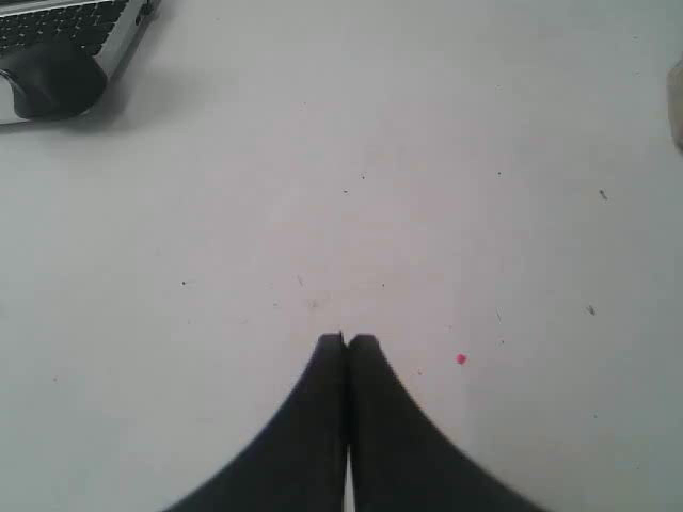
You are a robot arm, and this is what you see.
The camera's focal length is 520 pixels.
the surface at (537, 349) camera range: 23.3 cm.
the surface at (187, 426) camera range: 23.7 cm.
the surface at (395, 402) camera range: 8.7 cm.
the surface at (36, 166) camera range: 38.9 cm.
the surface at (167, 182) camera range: 35.4 cm.
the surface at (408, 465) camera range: 6.9 cm.
